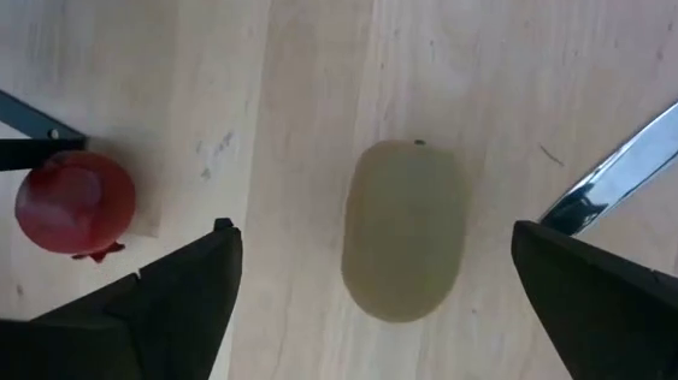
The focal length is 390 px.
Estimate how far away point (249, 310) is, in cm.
19.7
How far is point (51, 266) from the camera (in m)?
0.219
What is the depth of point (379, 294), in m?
0.141
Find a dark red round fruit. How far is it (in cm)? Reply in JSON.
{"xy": [76, 203], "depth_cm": 16.6}
